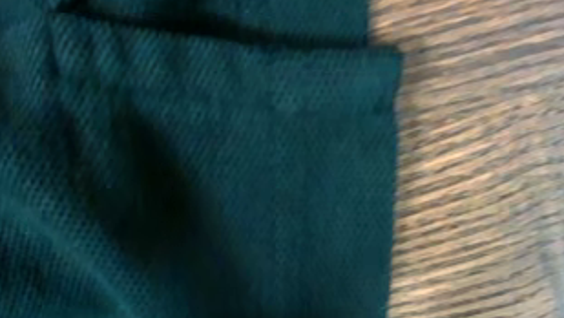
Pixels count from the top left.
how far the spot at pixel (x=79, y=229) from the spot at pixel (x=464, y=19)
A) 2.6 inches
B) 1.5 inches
A) 2.6 inches

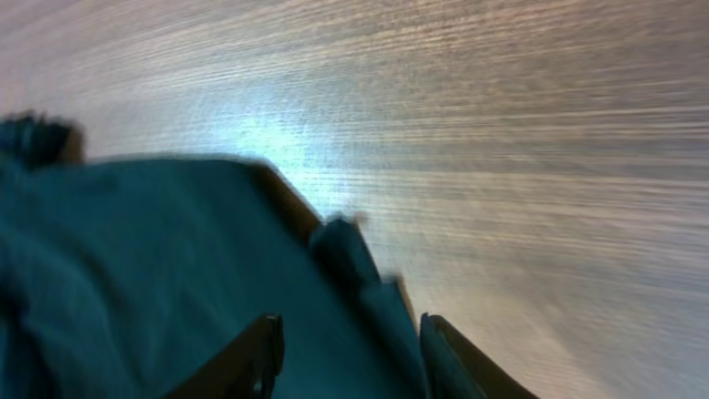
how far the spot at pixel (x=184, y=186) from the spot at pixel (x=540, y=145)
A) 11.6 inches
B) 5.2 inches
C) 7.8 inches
C) 7.8 inches

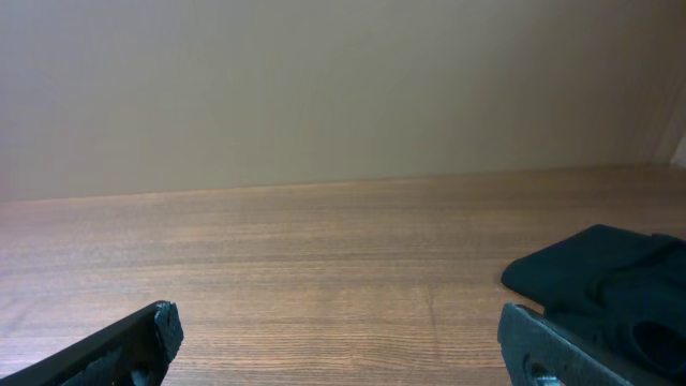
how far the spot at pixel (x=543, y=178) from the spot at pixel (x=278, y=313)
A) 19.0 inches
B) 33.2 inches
A) 19.0 inches

